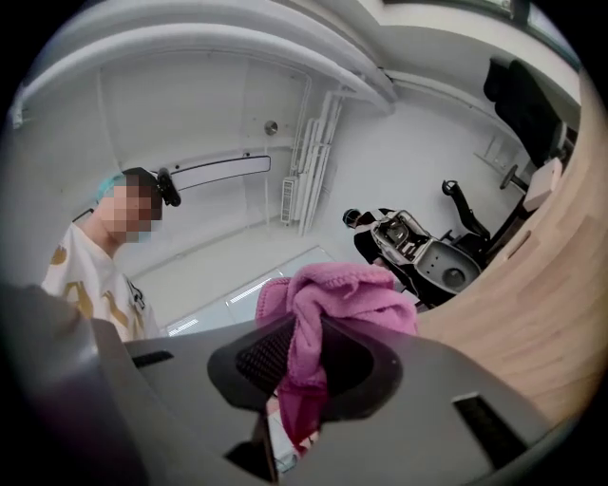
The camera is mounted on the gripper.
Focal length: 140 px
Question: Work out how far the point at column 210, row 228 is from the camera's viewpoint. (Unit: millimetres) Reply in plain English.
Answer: The z-distance from the camera to the point at column 210, row 228 is 2291 mm.

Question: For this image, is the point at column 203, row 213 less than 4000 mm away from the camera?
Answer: yep

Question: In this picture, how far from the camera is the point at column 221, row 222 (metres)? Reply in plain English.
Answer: Seen from the camera, the point at column 221, row 222 lies at a depth of 2.387 m.

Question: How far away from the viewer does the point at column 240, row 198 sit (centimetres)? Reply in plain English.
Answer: In this image, the depth of the point at column 240, row 198 is roughly 235.6 cm.

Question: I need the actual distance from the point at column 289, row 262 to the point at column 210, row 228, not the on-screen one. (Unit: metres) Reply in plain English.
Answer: distance from the point at column 289, row 262 to the point at column 210, row 228 is roughly 1.600 m

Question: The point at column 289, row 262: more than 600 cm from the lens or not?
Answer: nope

